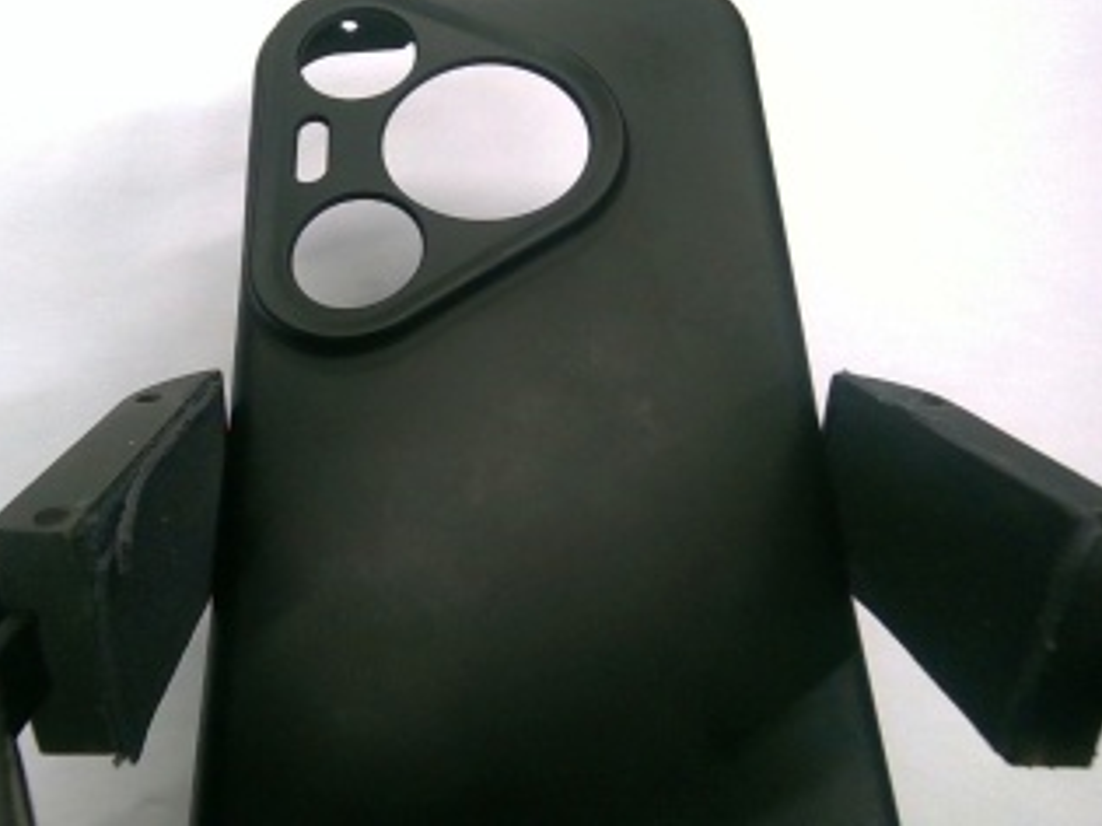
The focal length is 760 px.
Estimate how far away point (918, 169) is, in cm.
19.8
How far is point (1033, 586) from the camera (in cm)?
6.3
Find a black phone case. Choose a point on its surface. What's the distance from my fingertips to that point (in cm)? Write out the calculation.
Where the fingertips would meet: at (512, 419), depth ≈ 11.2 cm
Black phone case: at (533, 624), depth ≈ 8.0 cm
Forward = object depth − fingertip depth = 8.0 − 11.2 = -3.2 cm
Right of the fingertips ≈ -0.1 cm
Down from the fingertips ≈ 2.1 cm
Total distance = √(forward² + right² + down²) = √((-3.2)² + (-0.1)² + 2.1²) = 3.8 cm
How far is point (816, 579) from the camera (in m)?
0.081
